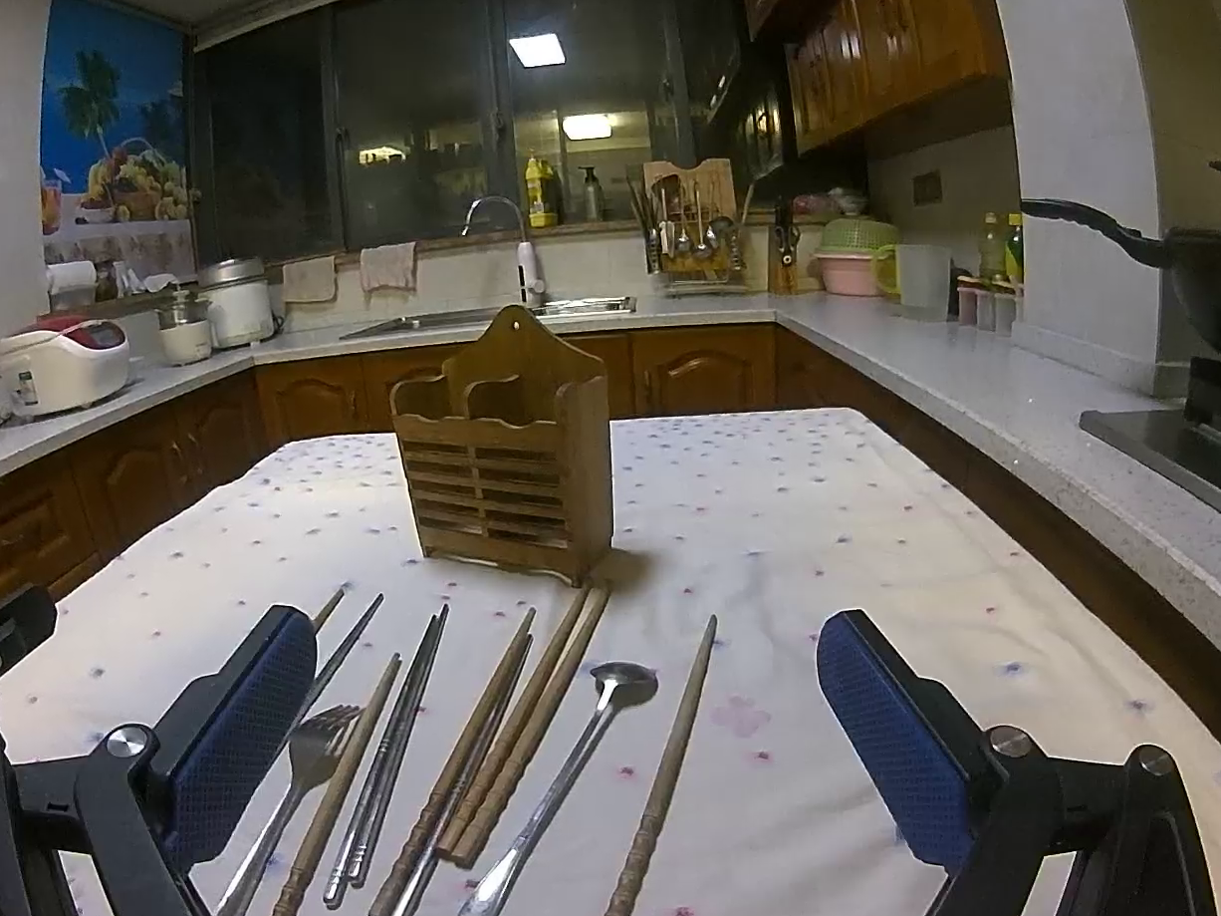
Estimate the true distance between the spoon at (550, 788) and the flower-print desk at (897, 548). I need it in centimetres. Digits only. 29.9
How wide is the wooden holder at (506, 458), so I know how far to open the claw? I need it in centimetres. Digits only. 15.5
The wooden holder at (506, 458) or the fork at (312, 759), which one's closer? fork
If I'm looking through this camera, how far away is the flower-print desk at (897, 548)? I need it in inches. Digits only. 15.4
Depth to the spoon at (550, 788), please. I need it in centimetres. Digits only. 23.9
